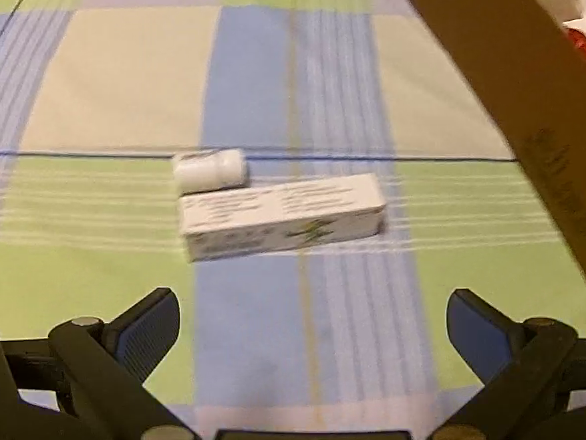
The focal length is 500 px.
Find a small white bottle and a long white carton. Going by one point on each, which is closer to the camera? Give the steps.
Small white bottle: at (210, 169), depth ≈ 31.9 cm
Long white carton: at (283, 214), depth ≈ 29.0 cm
Depths: 29.0 < 31.9
Closer: long white carton
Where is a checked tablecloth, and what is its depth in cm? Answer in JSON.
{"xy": [126, 85], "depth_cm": 37.6}
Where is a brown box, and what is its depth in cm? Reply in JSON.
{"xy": [542, 112], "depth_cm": 33.9}
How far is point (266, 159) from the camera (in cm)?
35.5
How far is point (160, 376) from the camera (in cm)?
26.0
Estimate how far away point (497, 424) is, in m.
0.06
